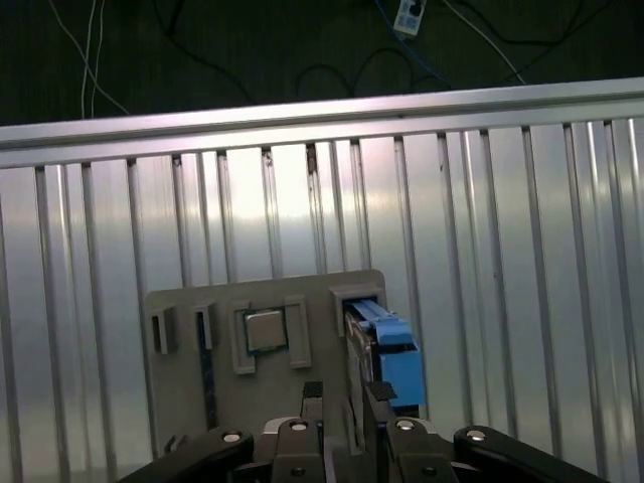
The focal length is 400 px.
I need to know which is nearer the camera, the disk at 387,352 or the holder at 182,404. disk
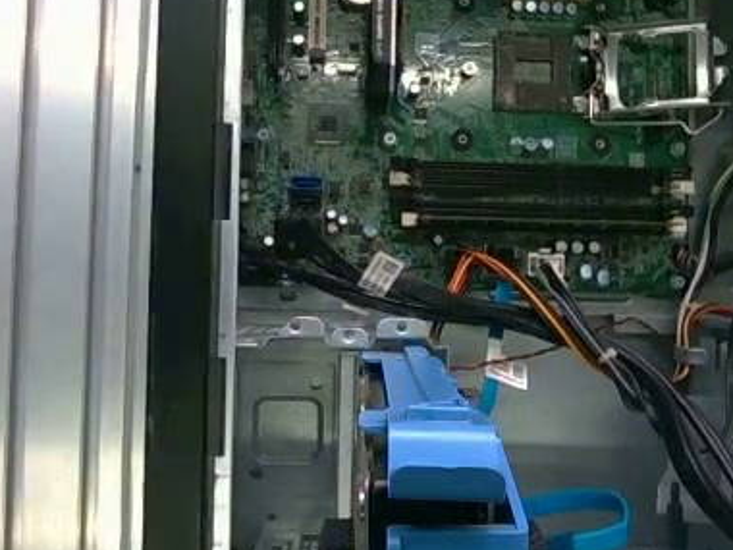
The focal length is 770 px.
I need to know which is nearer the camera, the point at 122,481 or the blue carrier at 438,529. blue carrier at 438,529
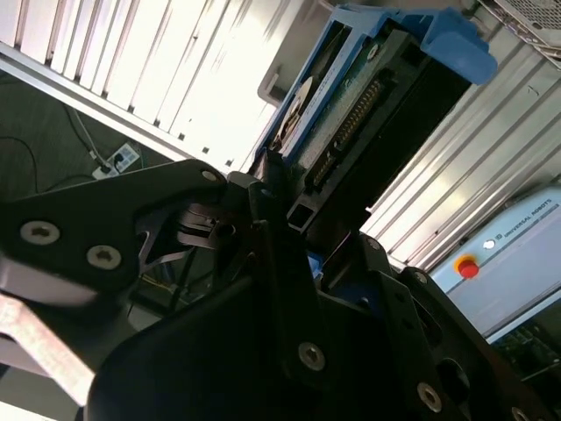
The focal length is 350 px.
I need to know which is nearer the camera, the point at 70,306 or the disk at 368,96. point at 70,306
